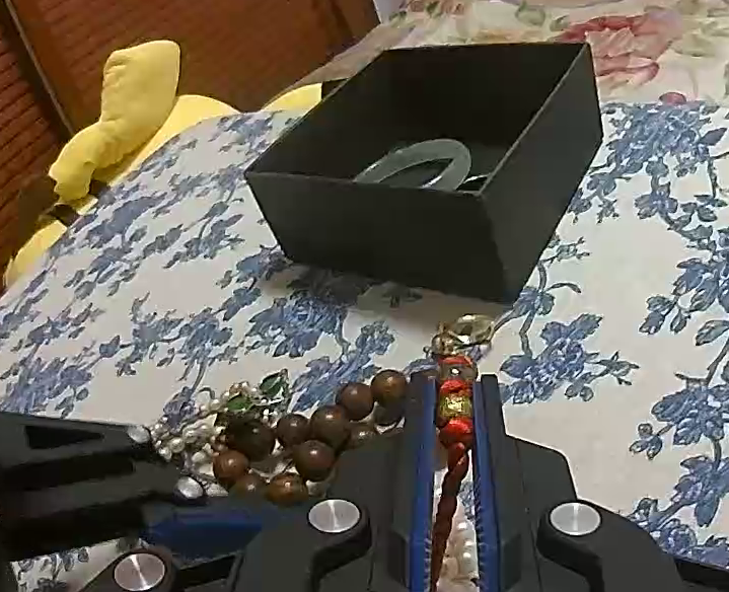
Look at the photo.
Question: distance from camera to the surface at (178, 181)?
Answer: 45.7 centimetres

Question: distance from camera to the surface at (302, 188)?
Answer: 26.6 centimetres

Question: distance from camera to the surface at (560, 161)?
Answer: 26.0 centimetres

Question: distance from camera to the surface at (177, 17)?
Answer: 105.1 centimetres

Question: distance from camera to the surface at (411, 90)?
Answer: 35.0 centimetres

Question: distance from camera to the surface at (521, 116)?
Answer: 31.6 centimetres

